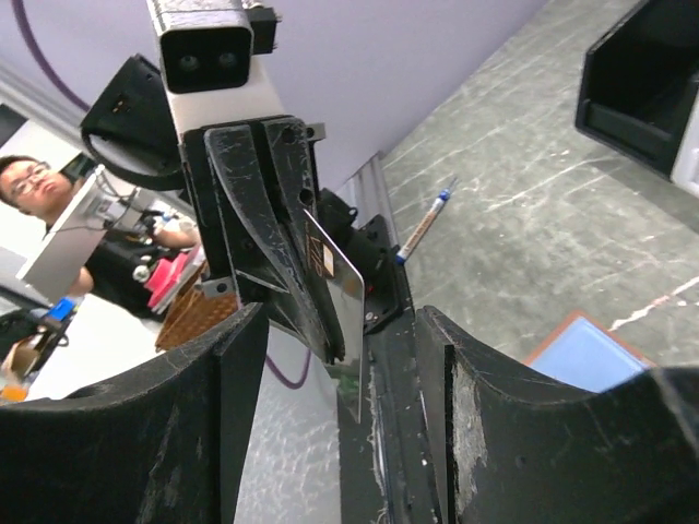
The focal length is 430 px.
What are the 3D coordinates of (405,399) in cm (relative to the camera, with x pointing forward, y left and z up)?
(39.8, -4.5, -13.0)

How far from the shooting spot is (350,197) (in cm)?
75.5

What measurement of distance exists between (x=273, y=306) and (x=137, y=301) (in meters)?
1.404

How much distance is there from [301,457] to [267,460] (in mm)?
71

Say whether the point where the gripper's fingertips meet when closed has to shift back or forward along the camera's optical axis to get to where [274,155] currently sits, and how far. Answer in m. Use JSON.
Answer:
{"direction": "forward", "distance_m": 0.065}

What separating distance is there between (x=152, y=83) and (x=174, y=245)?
4.019 feet

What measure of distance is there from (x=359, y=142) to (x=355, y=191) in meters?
0.087

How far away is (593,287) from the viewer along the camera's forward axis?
319mm

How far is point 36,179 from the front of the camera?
114.5 centimetres

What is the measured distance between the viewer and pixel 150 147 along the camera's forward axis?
0.258 metres

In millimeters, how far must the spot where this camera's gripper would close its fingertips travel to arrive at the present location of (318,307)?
48

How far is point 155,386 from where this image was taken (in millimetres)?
79

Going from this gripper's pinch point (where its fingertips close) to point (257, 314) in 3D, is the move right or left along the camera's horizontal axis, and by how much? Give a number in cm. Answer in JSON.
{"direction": "left", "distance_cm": 2.9}

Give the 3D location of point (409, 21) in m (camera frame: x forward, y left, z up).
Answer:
(0.635, -0.076, 0.354)

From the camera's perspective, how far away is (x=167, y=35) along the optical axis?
182mm

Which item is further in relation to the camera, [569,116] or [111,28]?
[111,28]

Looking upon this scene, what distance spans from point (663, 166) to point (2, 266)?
359.0 centimetres

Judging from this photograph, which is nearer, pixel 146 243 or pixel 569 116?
pixel 569 116

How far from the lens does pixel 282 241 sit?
206 millimetres

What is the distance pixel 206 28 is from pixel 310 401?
41.7 centimetres

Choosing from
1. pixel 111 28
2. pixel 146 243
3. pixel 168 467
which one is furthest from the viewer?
pixel 146 243

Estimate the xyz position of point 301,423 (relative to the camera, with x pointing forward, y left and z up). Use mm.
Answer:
(495, 64, -190)

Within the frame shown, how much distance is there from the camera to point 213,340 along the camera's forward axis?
0.359ft

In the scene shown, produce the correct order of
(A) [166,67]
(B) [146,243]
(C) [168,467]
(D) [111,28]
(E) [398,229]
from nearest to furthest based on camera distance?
(C) [168,467] < (A) [166,67] < (E) [398,229] < (D) [111,28] < (B) [146,243]

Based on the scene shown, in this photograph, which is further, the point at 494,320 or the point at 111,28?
the point at 111,28

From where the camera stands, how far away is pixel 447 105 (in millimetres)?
676

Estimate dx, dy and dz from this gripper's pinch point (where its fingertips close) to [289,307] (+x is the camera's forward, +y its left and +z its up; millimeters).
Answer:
(61, 30, -7)
